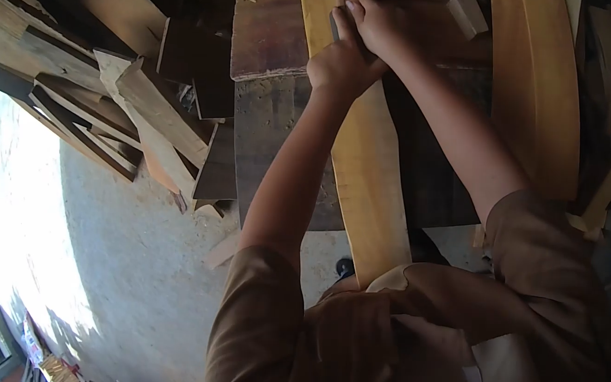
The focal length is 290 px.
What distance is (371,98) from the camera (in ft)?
1.361

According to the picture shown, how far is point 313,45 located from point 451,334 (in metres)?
0.432

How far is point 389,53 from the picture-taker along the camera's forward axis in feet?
1.035

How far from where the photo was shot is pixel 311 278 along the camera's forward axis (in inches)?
51.84

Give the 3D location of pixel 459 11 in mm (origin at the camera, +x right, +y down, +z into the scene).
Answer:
(245, -305, 355)

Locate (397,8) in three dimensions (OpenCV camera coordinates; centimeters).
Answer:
(11.3, -24.5, 31.0)

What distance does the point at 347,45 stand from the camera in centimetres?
34.2

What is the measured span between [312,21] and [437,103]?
258 millimetres

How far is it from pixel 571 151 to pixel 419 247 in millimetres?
351

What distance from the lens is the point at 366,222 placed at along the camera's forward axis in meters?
0.464

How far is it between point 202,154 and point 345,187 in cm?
61.9

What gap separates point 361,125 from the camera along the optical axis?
430 mm

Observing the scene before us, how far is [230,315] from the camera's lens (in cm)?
23.4

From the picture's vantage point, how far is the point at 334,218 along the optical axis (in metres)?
0.489

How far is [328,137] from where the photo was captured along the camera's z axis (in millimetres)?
332

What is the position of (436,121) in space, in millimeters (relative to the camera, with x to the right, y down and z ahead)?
(153, -82, 303)
